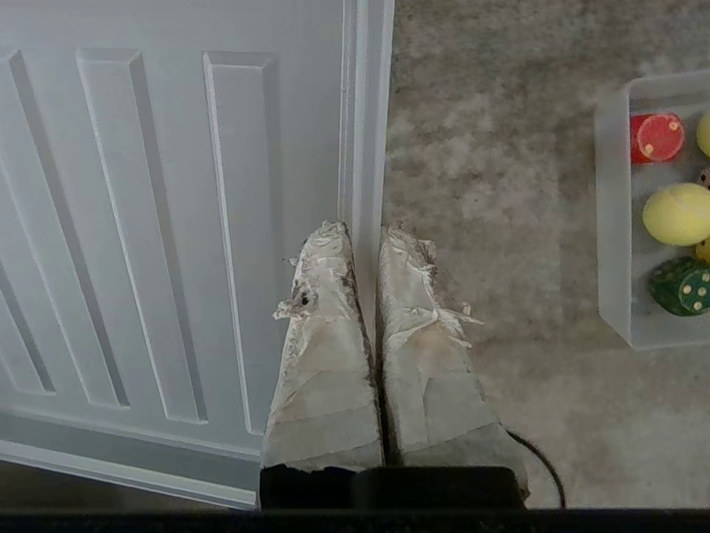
What's nearer the camera in this picture, the spot at (609, 44) or the spot at (588, 478)?
Answer: spot at (609, 44)
What is the depth value of the spot at (707, 305)? (Unit: metres) Number only.
Answer: 0.523
Between the spot at (523, 345) and the spot at (648, 81), which is nearer the lens?
Answer: spot at (648, 81)
How far does the spot at (621, 360) lie from the point of view of this shot? (Unit: metres) Number only.
Answer: 0.586
